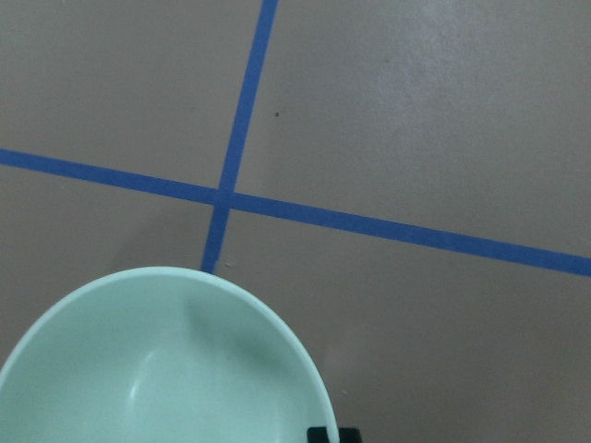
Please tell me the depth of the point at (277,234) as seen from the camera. About 0.248m.
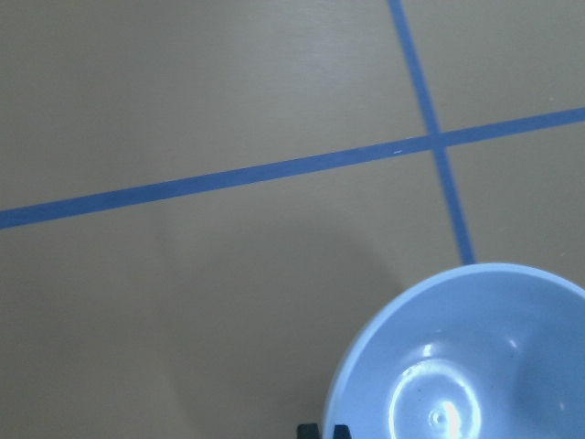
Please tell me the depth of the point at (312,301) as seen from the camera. About 0.232m.
